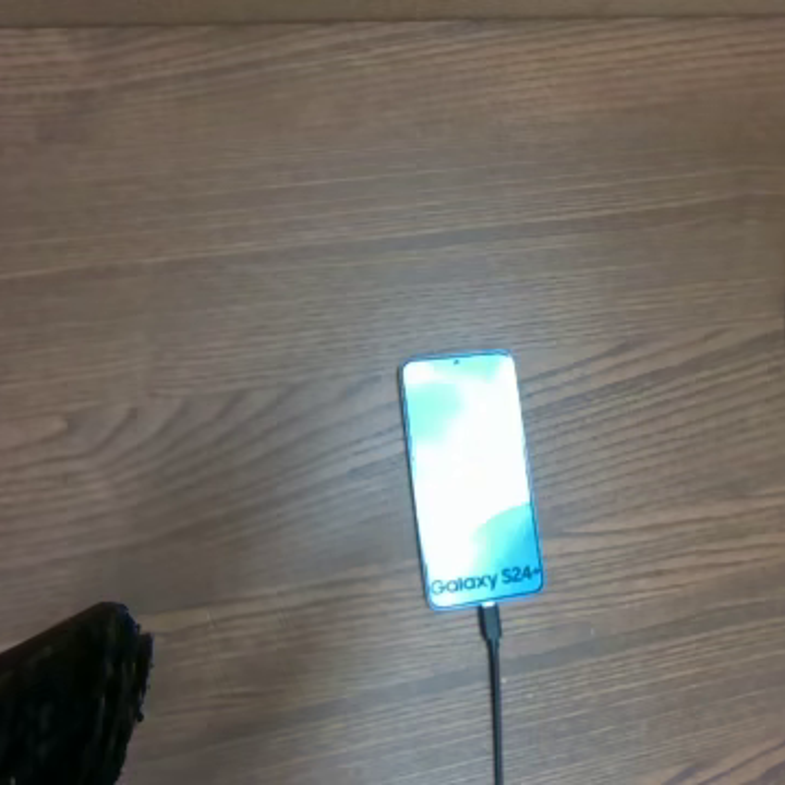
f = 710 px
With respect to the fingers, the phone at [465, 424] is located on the left.
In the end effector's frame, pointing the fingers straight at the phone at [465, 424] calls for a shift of 15mm left and 147mm down.
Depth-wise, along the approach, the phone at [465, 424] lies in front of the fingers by 333mm.
